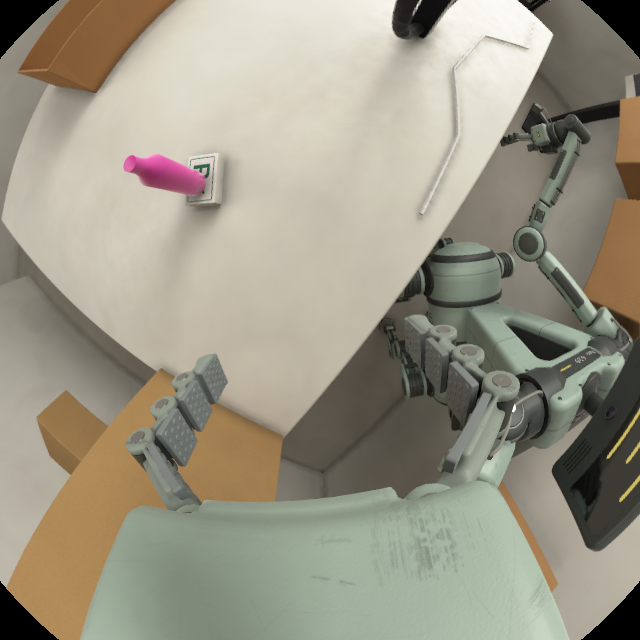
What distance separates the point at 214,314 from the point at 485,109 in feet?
2.678

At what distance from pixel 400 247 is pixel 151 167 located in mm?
455

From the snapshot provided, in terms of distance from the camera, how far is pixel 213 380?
5.28 inches

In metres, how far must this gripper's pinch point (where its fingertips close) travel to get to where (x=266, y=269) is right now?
0.368

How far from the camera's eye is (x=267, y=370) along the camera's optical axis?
0.559m

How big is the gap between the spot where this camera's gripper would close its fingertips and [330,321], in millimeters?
375

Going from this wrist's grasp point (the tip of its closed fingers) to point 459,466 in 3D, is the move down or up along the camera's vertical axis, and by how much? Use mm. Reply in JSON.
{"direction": "down", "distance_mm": 20}

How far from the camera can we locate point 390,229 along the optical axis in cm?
45.9

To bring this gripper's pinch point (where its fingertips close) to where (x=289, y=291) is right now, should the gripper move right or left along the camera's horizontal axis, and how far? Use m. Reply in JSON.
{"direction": "left", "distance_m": 0.056}

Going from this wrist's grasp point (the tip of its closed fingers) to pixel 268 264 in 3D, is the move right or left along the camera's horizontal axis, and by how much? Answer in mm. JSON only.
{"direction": "left", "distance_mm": 96}

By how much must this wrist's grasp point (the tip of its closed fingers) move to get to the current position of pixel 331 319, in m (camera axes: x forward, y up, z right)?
(0.373, 0.021, 0.030)

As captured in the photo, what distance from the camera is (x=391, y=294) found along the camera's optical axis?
50.5cm

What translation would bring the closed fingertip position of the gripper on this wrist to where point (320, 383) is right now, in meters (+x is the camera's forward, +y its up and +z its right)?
(0.427, -0.130, 0.007)

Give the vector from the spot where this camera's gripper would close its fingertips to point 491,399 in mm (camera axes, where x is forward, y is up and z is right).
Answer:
(-80, -8, 64)

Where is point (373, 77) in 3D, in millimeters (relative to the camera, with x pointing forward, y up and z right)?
(339, 512, 113)

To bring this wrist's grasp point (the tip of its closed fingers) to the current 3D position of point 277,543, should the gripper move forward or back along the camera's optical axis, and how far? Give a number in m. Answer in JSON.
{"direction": "back", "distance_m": 0.119}

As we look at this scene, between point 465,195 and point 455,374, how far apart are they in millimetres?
525

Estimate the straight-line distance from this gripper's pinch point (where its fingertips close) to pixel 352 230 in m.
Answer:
0.373

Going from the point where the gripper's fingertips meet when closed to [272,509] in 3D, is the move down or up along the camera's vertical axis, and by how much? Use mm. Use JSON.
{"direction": "down", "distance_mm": 19}

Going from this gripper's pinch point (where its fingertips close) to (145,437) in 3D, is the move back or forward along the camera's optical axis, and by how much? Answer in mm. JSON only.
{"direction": "back", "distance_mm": 72}
